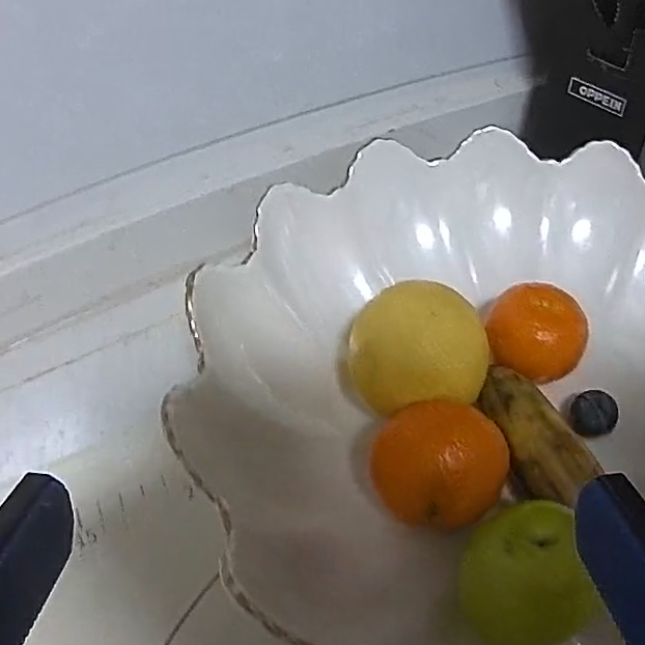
| the green apple distance to camera (centimetres) | 16 |
| the orange at (437, 454) width (real) (centimetres) | 5 |
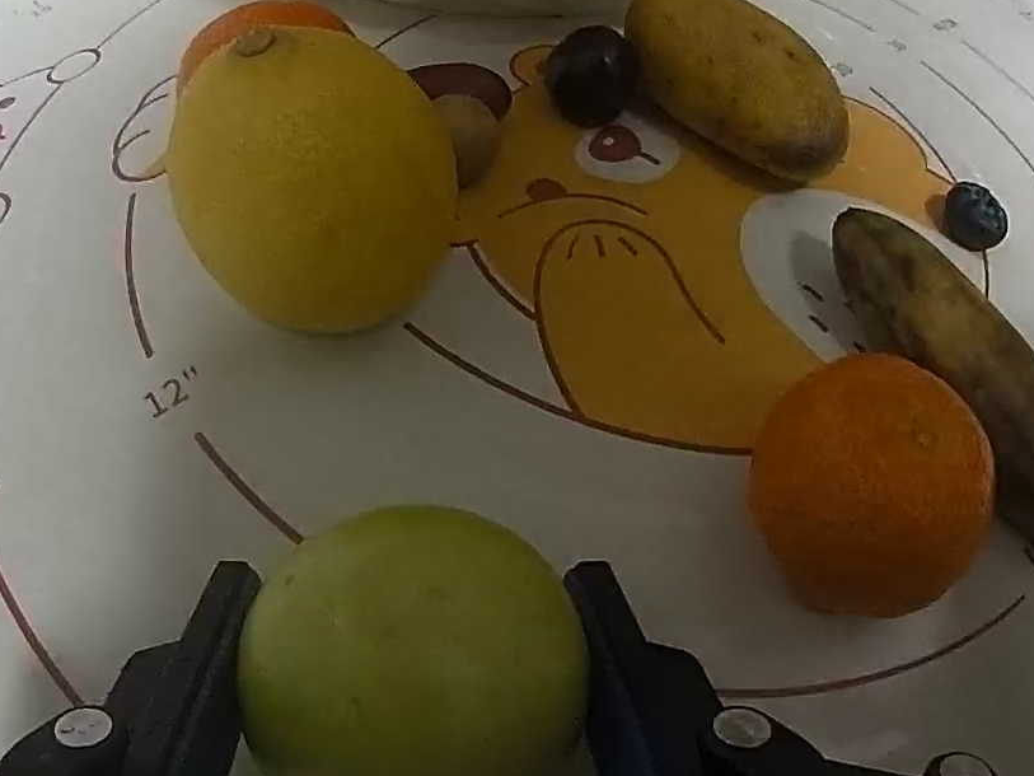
| the round green fruit at (416, 657) distance to camera (centimetres) | 8 |
| the yellow lemon at (309, 162) width (real) (centimetres) | 5 |
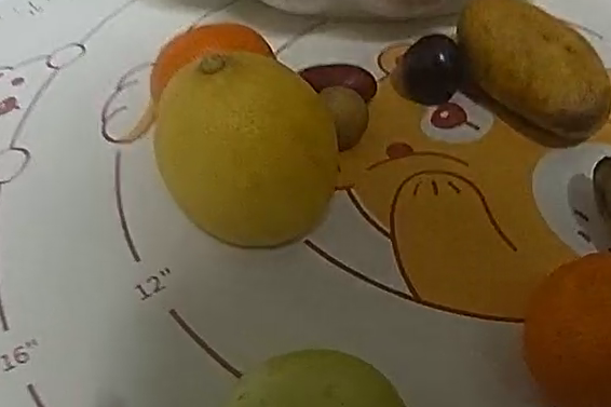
| the lemon at (242, 129) distance to camera (centimetres) | 17 |
| the lemon at (242, 129) width (real) (centimetres) | 5 |
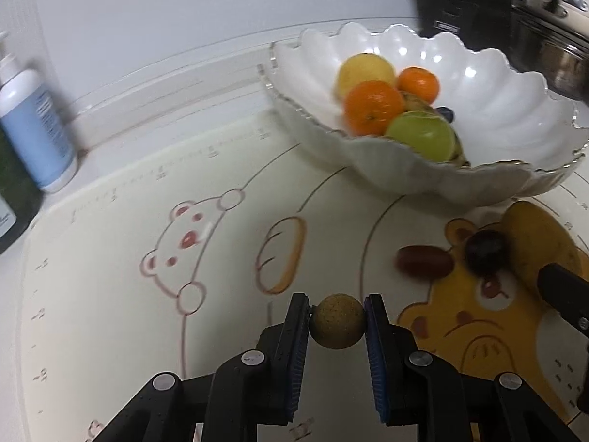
| the white scalloped bowl distance to camera (centimetres) | 24 |
| the small brown round fruit at (338, 321) width (real) (centimetres) | 2 |
